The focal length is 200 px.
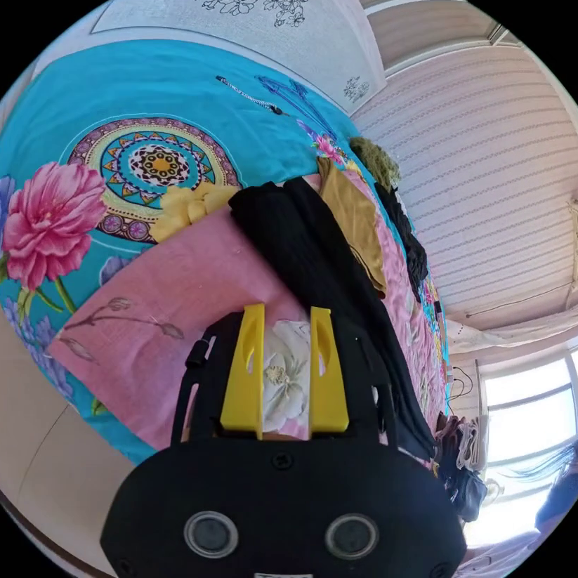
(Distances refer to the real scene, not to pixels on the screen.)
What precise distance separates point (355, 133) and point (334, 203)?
147.4cm

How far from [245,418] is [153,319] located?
0.12 metres

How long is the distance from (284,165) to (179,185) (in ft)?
0.84

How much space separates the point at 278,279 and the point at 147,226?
0.506 feet

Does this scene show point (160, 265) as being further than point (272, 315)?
No

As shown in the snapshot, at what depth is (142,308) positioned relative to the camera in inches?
5.27

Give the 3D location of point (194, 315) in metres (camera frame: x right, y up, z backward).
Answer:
(-0.083, -0.022, -0.161)

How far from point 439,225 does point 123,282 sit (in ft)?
8.28

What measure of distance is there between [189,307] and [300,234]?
0.16 m

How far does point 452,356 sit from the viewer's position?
82.22 inches

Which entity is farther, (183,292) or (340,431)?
(183,292)

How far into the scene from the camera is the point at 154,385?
4.89 inches

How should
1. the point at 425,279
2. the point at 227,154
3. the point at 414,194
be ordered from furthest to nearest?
the point at 414,194 → the point at 425,279 → the point at 227,154

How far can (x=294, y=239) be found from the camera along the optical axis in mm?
240

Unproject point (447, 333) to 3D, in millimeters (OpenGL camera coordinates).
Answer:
(2100, -548, -2066)

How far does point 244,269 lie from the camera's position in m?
0.21

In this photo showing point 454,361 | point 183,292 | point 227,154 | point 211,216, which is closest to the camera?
point 183,292

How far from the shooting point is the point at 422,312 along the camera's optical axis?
828 millimetres

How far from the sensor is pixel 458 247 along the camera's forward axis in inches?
68.71

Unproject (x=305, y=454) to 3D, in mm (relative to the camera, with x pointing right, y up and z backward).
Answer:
(5, -46, -44)

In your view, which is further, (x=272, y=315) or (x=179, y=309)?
(x=272, y=315)

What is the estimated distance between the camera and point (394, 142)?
153.4 centimetres

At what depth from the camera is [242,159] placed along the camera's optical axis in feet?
0.94
